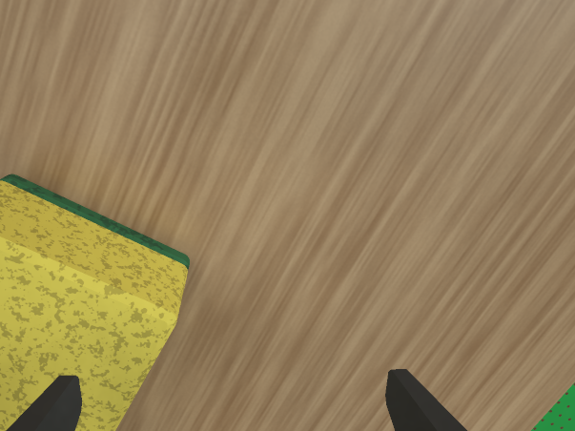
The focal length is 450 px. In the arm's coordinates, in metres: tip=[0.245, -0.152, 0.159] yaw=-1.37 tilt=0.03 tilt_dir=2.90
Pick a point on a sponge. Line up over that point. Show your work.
Sponge: at (23, 321)
Going straight down, the gripper lands at: (236, 256)
Gap right in the picture ~ -0.052 m
Gap up in the picture ~ 0.000 m
Picture right, in the arm's axes = (cos(yaw), sin(yaw)) = (cos(-1.37), sin(-1.37)) = (0.199, -0.980)
Picture up, in the arm's axes = (-sin(yaw), cos(yaw)) = (0.980, 0.199)
Move = gap right * picture right + gap up * picture up = -0.052 * (0.199, -0.980) + 0.000 * (0.980, 0.199) = (-0.010, 0.051) m
Target = tip + move = (0.245, -0.152) + (-0.010, 0.051) = (0.235, -0.101) m
Distance to move = sqrt((-0.010)**2 + 0.051**2) = 0.052 m
Lined up before moving (within 0.02 m)? 0.052 >= 0.02, so no
